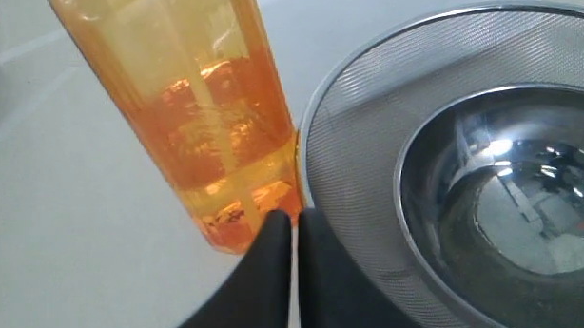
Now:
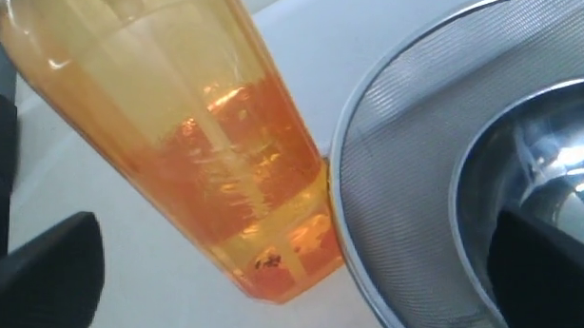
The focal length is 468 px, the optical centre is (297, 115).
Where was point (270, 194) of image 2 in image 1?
[242, 153]
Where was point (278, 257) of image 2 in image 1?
[241, 211]
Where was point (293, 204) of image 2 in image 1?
[263, 165]
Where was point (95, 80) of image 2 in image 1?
[117, 33]
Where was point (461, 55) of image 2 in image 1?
[421, 56]
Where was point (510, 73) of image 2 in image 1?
[460, 78]
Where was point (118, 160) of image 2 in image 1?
[123, 104]
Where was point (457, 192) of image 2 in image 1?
[401, 167]
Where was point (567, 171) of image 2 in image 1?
[495, 162]
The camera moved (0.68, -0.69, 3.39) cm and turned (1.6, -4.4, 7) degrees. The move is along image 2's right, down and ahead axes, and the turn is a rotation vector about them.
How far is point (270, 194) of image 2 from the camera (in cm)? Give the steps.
In image 1: (242, 153)
Lens distortion: small
With the camera's turn undone = (242, 153) rotated by (-1.6, 4.4, -7) degrees = (284, 170)
Disparity in y = 170 - 194 = -24 px
Pixels from centre = 170 - 115 = 55 px
Depth = (focal length * move down - pixels from centre * move ahead) / disparity = (468 * (-0.69) - 55 * 3.39) / (-24) = (-322.92 - 186.45) / (-24) = -509.37 / (-24) = 21.2 cm
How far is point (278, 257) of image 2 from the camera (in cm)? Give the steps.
In image 1: (241, 211)
Lens distortion: small
With the camera's turn undone = (241, 211) rotated by (-1.6, 4.4, -7) degrees = (290, 228)
Disparity in y = 228 - 257 = -29 px
Pixels from centre = 228 - 115 = 113 px
Depth = (focal length * move down - pixels from centre * move ahead) / disparity = (468 * (-0.69) - 113 * 3.39) / (-29) = (-322.92 - 383.07) / (-29) = -705.99 / (-29) = 24.3 cm
